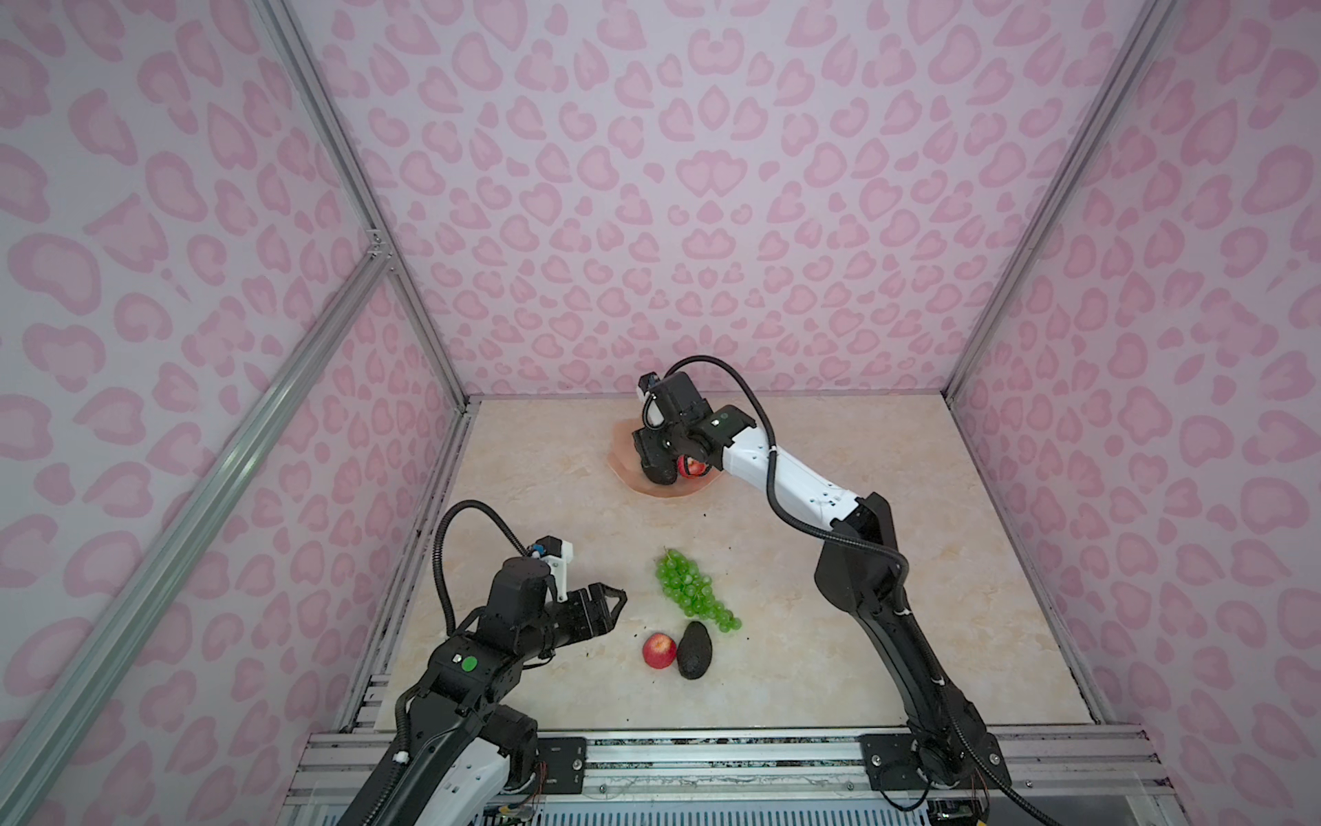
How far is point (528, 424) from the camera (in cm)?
119.7
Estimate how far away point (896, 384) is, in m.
1.255
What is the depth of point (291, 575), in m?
0.750
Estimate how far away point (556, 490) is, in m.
1.070
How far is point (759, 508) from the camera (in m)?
1.036
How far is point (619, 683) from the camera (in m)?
0.832
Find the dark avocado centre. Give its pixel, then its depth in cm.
(693, 657), 80.0 cm
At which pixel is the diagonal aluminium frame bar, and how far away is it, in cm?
(373, 260), 90.8 cm
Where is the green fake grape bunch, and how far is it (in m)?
(678, 575), 0.907 m
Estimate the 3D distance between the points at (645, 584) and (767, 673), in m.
0.256
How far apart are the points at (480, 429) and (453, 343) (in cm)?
20.0
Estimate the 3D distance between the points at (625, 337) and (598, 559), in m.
0.484
